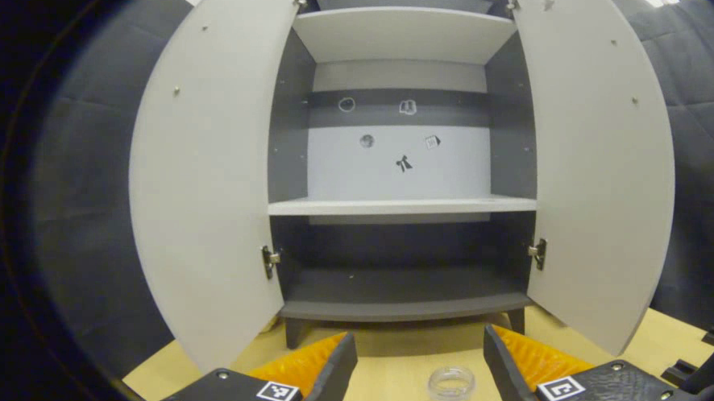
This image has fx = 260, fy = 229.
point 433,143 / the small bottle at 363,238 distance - Can't see any small bottle
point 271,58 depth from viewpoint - 401 millimeters
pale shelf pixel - 401,207
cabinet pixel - 401,305
